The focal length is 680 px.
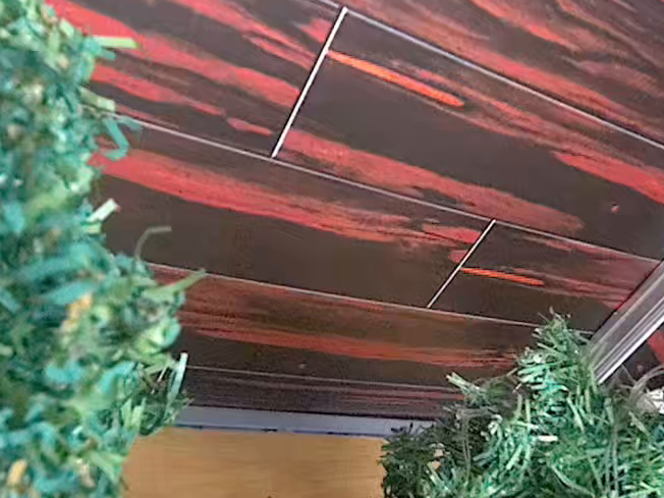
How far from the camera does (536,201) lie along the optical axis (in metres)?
0.623

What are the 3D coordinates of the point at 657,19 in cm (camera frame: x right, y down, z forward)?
(24.6, -16.0, 53.1)

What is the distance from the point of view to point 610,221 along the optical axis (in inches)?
26.70

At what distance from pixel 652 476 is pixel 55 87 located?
307 mm

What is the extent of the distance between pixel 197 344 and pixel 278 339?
0.076 m

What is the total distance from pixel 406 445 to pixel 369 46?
0.245 meters

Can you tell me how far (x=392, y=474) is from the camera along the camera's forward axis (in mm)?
421

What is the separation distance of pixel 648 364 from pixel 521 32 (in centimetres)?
45.7

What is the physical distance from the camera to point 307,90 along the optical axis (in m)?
0.470

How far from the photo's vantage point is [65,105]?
0.121 metres

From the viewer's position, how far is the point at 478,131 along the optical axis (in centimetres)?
54.5

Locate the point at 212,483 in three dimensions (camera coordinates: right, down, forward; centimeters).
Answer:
(-10.6, 19.7, 59.7)

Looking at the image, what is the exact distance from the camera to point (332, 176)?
52.6cm

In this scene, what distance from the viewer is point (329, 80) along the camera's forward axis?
0.471 meters

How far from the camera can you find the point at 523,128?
56.0cm

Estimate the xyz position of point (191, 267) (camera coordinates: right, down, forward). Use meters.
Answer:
(-0.110, 0.015, 0.540)

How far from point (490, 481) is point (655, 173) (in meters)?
0.428
